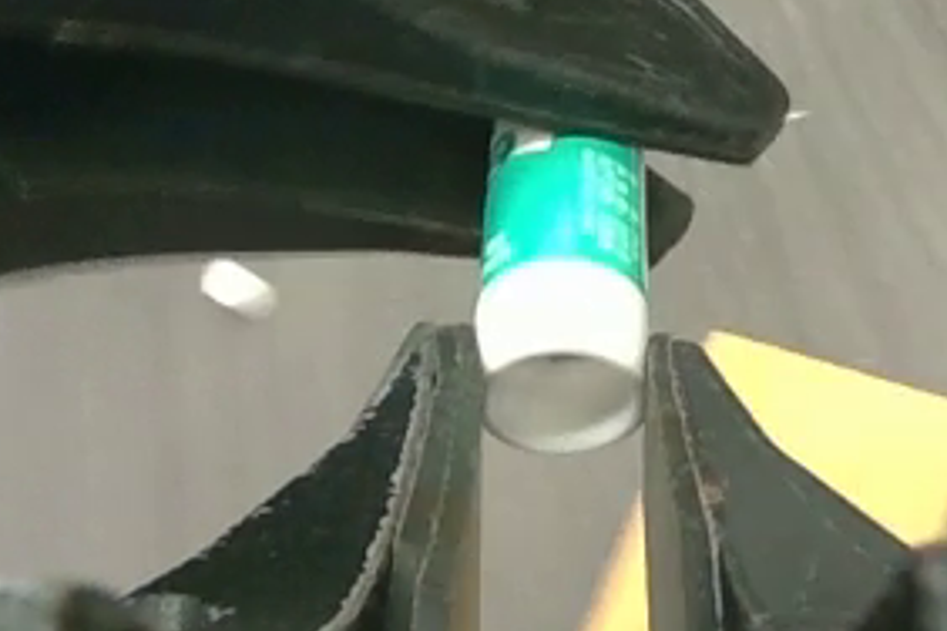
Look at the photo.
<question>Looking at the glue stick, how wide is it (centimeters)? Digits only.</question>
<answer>1.7</answer>
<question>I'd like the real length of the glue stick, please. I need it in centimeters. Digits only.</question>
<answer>3.6</answer>
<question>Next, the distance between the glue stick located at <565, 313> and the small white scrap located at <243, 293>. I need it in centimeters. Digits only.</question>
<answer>53.6</answer>
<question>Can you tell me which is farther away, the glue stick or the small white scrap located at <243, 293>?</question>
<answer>small white scrap</answer>
